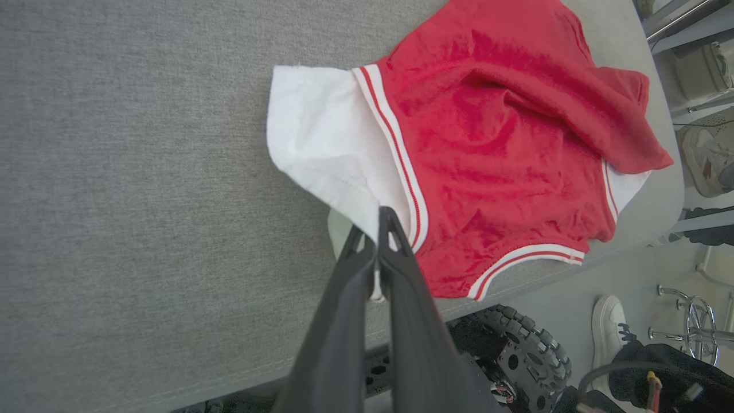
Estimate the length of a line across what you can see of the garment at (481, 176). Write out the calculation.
Actual size ≈ 20.5 cm
Edges: (423, 24), (515, 264)
Size in pixels = √((515 − 423)² + (264 − 24)²) = 257 px
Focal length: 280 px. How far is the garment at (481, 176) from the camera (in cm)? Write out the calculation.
Distance from the camera = focal length × actual size ÷ size in pixels = 280 × 20.5 ÷ 257 = 22.3 cm
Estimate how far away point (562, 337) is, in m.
0.802
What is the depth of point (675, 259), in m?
1.185
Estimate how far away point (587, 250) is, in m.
0.277
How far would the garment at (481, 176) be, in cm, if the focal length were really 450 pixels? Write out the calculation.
Distance from the camera = focal length × actual size ÷ size in pixels = 450 × 20.5 ÷ 257 = 35.9 cm
